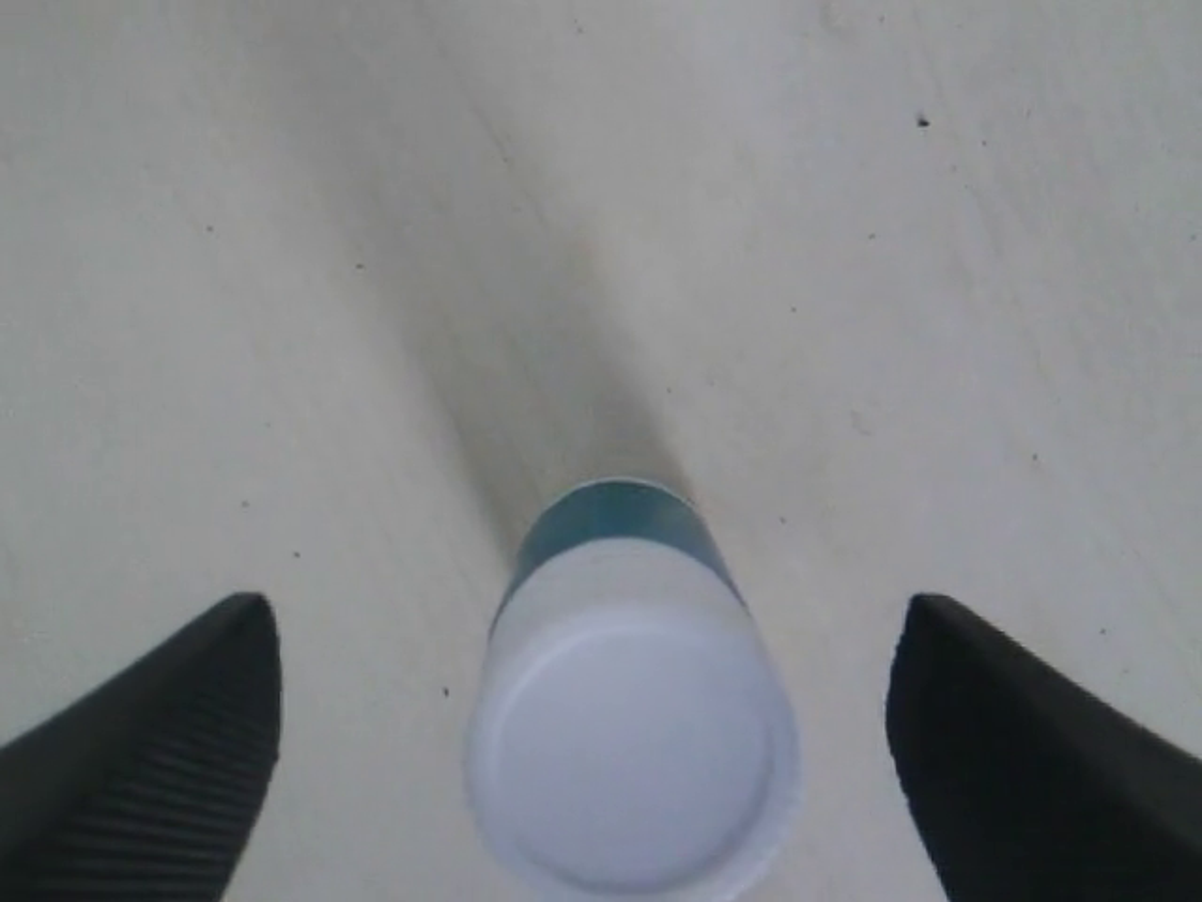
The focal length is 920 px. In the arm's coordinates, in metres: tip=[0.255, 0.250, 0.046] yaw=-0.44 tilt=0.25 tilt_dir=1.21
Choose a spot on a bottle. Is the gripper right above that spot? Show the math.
Bottle: pixel (637, 739)
Going straight down, the gripper lands at: (594, 658)
Error right in the picture ≈ 0.004 m
Error up in the picture ≈ 0.000 m
Picture right, in the arm's axes = (cos(yaw), sin(yaw)) = (cos(-0.44), sin(-0.44)) = (0.905, -0.426)
Picture up, in the arm's axes = (-sin(yaw), cos(yaw)) = (0.426, 0.905)
Move = error right × picture right + error up × picture up = 0.004 × (0.905, -0.426) + 0.000 × (0.426, 0.905) = (0.004, -0.002) m
Goal = tip + move = (0.255, 0.250) + (0.004, -0.002) = (0.259, 0.248) m
Length of the move = √(0.004² + (-0.002)²) = 0.004 m
Lined up (within 0.02 m)? 0.004 < 0.02, so yes
